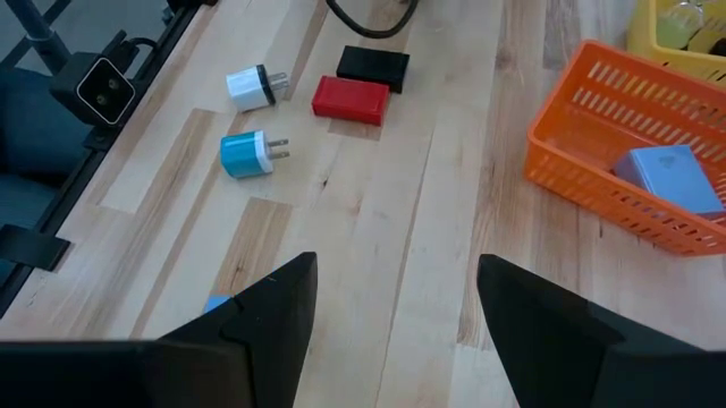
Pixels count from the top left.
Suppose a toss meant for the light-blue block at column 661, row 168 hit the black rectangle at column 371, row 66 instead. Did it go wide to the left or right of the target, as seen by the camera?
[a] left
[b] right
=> a
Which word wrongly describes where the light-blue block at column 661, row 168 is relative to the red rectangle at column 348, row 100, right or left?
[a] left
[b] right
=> a
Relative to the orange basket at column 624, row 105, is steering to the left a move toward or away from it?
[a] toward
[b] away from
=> b
